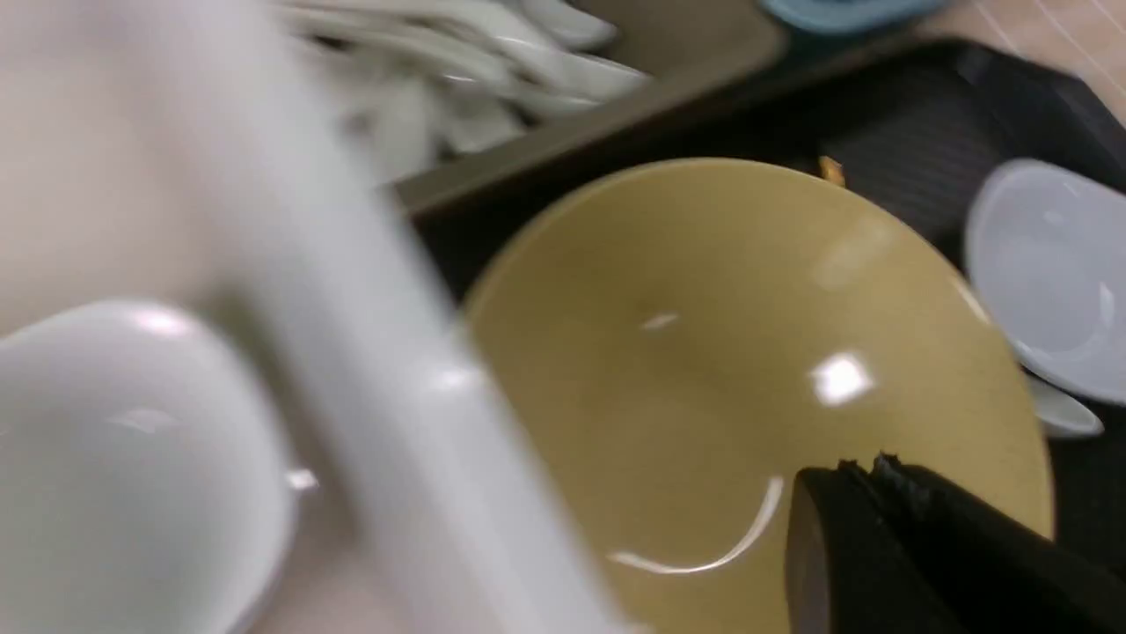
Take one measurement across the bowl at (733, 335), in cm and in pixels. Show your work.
Actual size ≈ 18.2 cm
Edges: (544, 461), (976, 301)
Size in the image = √((976 - 544)² + (461 - 301)²) = 461 px
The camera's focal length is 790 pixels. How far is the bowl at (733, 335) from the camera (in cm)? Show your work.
Depth = focal length · actual size / size in the image = 790 · 18.2 / 461 = 31.2 cm
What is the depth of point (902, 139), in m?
0.470
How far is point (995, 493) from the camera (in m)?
0.304
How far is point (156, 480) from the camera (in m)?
0.279
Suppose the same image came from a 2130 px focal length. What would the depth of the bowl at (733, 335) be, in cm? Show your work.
Depth = focal length · actual size / size in the image = 2130 · 18.2 / 461 = 84.1 cm
